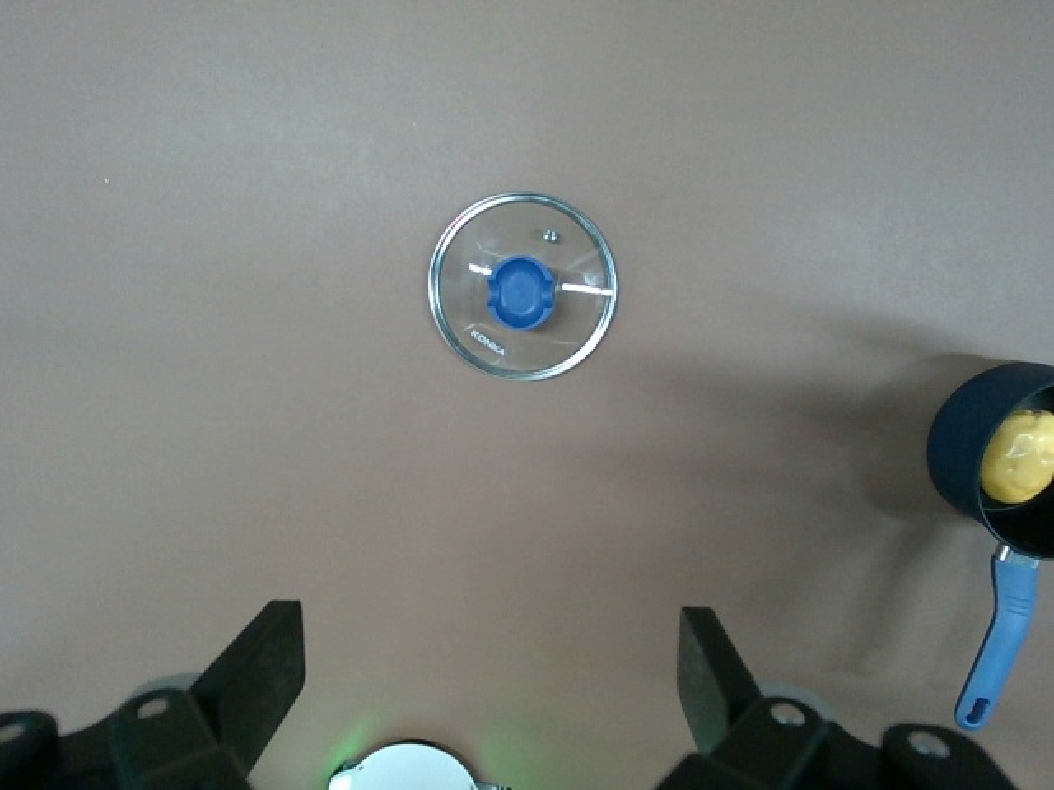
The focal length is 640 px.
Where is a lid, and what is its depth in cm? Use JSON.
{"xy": [522, 311], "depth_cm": 53.5}
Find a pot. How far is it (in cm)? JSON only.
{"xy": [974, 478], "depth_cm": 54.2}
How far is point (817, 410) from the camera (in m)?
0.612
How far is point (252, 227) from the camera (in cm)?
58.2
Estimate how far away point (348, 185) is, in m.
0.572
